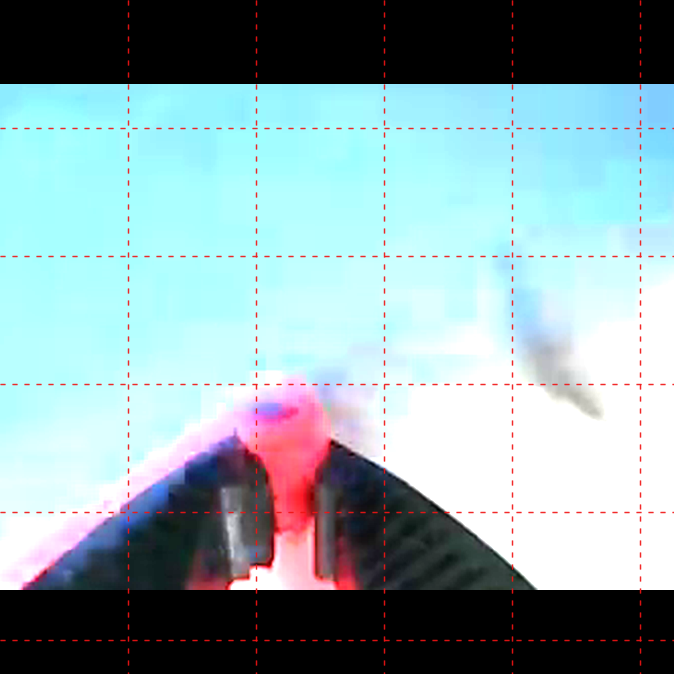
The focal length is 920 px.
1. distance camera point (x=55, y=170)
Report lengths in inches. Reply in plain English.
From the lens, point (x=55, y=170) is about 5.0 in away.
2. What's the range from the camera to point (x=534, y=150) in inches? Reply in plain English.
Point (x=534, y=150) appears at a camera distance of 4.9 in.
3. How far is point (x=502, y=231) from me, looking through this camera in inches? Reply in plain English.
Point (x=502, y=231) sits 5.2 in from the camera.
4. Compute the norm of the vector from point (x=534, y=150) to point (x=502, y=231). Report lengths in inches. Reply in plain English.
Point (x=502, y=231) lies at a distance from point (x=534, y=150) of about 0.5 in.
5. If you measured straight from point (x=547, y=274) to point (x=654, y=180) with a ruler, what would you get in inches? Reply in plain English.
Point (x=547, y=274) and point (x=654, y=180) are 0.8 in apart.
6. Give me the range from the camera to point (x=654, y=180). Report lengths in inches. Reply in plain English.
The z-distance from the camera to point (x=654, y=180) is 5.0 in.
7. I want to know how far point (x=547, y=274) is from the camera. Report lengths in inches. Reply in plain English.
Looking through the camera, point (x=547, y=274) is about 5.2 in away.
